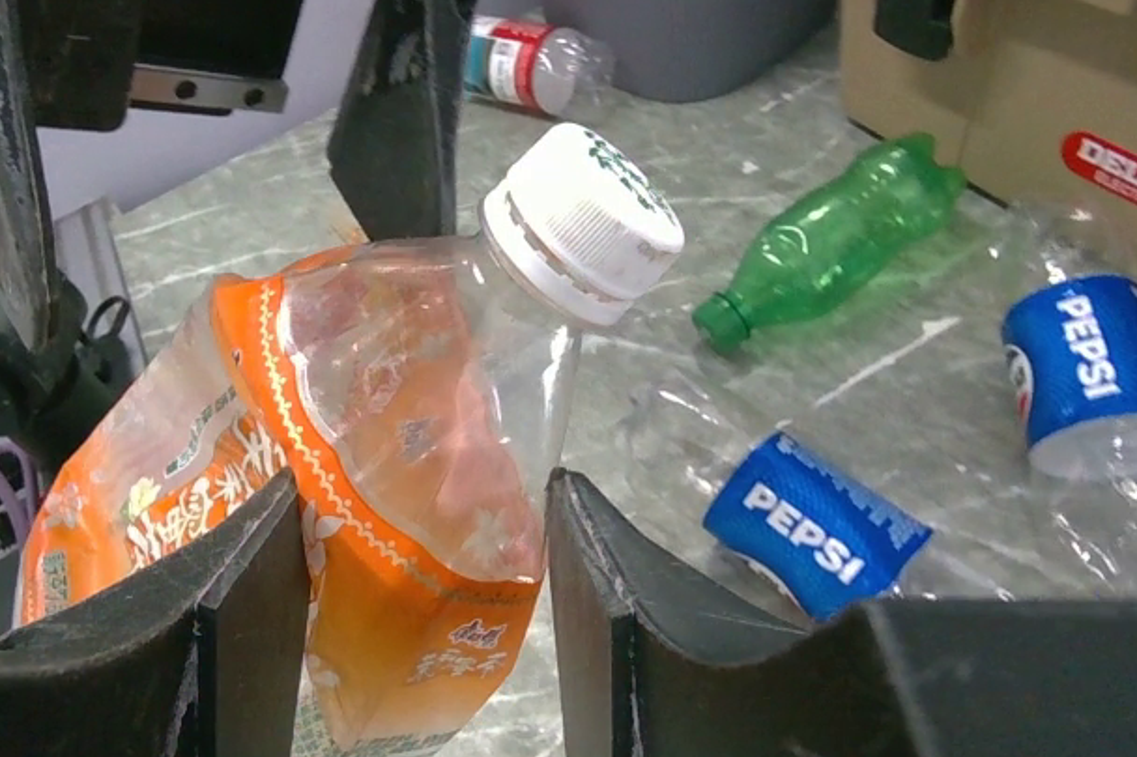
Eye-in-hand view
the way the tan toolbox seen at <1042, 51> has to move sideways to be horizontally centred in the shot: left.
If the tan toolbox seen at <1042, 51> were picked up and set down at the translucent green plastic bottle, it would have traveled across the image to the left.
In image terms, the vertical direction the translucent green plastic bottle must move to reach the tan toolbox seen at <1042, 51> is up.
